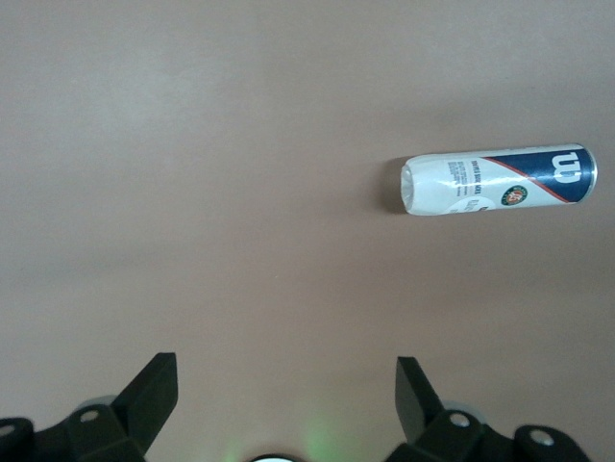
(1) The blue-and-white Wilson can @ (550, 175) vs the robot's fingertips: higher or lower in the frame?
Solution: higher
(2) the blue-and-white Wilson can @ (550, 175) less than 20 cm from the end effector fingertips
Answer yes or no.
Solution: no
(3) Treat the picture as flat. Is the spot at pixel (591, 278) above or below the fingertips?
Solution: above
